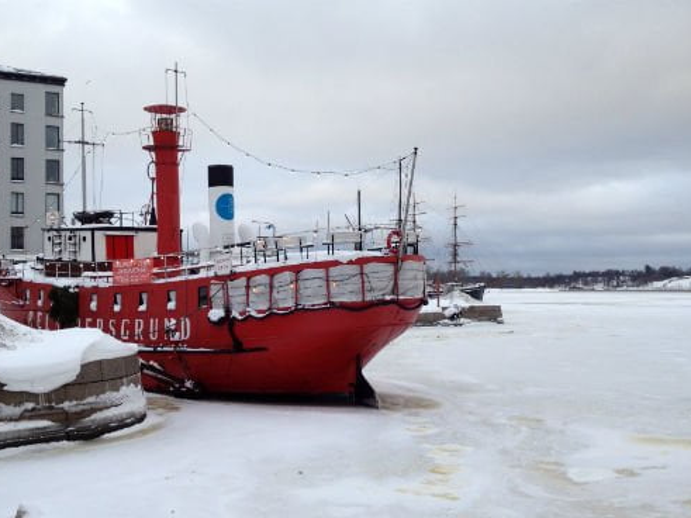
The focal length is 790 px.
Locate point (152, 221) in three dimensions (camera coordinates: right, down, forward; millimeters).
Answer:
(-6932, -1341, 28093)

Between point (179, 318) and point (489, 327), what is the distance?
112 ft

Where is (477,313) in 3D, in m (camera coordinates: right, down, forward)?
(9.67, 3.97, 58.05)

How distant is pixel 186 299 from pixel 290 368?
3.64 meters

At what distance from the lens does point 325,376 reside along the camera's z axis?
19.0 meters

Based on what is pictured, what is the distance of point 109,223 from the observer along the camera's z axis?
94.1 feet

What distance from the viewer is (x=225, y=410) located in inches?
719

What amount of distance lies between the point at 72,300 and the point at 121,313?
7.06 ft

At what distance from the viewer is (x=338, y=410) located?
725 inches

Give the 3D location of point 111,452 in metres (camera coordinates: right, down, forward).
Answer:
(-4.03, 3.34, 13.45)

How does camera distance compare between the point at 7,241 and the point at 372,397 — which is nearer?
the point at 372,397

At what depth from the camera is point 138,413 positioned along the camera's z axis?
15.9 metres

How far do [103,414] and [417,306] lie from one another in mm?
7521

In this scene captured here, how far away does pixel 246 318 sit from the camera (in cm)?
1903

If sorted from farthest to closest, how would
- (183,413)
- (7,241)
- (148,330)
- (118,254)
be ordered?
1. (7,241)
2. (118,254)
3. (148,330)
4. (183,413)

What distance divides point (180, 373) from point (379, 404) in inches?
213

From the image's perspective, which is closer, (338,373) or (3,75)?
(338,373)

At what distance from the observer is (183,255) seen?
21.9 metres

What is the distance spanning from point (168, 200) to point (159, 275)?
282 centimetres

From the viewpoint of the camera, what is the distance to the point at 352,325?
17987 mm

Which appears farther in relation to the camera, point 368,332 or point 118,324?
point 118,324

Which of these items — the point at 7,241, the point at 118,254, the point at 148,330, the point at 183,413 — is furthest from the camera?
the point at 7,241

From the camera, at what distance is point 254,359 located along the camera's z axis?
19196 millimetres
